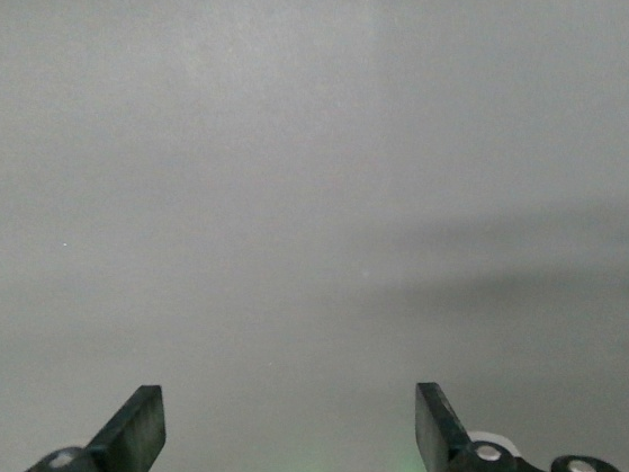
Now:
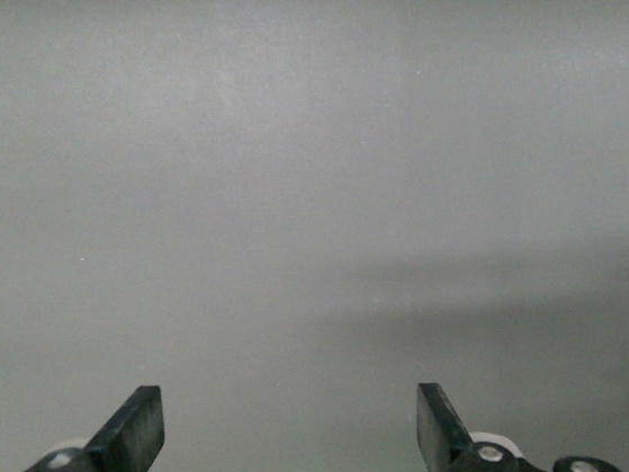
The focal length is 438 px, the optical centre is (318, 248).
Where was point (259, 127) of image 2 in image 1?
[227, 96]
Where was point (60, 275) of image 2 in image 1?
[45, 262]
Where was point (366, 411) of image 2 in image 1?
[363, 388]
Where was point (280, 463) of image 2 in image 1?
[279, 441]
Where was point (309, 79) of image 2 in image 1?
[276, 38]
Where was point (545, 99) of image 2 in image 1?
[543, 39]
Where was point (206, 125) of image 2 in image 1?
[172, 97]
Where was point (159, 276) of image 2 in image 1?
[141, 258]
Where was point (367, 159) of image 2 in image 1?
[345, 122]
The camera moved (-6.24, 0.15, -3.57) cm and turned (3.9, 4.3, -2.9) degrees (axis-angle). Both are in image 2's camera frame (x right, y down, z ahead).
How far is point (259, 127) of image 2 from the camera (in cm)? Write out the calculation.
Same point in image 1: (227, 96)
Lens distortion: small
With the camera's turn undone = (227, 96) rotated by (-3.9, -4.3, 2.9) degrees = (202, 121)
Parallax in x = 202 - 259 = -57 px
Pixels from centre = 202 - 318 = -116 px
Depth = (focal length × move right - pixels from centre × move ahead) / parallax = (438 × (-6.24) - (-116) × (-3.57)) / (-57) = (-2733.12 - 414.12) / (-57) = -3147.24 / (-57) = 55.2 cm
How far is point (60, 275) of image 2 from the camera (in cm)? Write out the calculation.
Same point in image 1: (45, 262)
Lens distortion: small
With the camera's turn undone = (45, 262) rotated by (-3.9, -4.3, 2.9) degrees = (-5, 278)
Parallax in x = -5 - 60 = -65 px
Pixels from centre = -5 - 318 = -323 px
Depth = (focal length × move right - pixels from centre × move ahead) / parallax = (438 × (-6.24) - (-323) × (-3.57)) / (-65) = (-2733.12 - 1153.11) / (-65) = -3886.23 / (-65) = 59.8 cm
